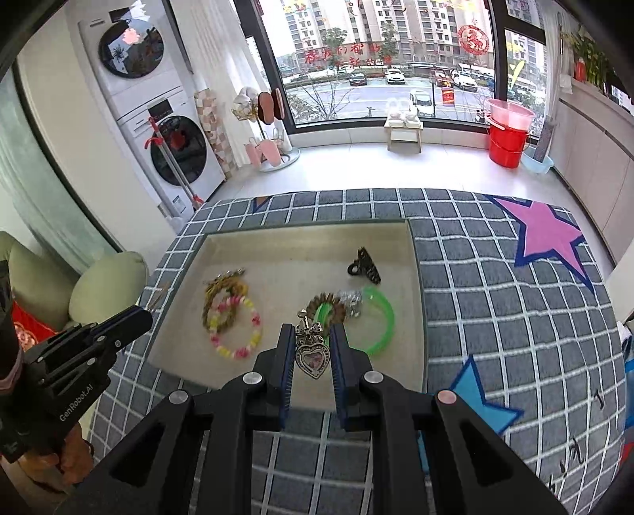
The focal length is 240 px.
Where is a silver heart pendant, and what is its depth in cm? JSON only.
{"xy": [311, 358], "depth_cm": 12.0}
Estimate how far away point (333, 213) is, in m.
0.353
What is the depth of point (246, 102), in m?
1.333
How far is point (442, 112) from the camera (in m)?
1.354
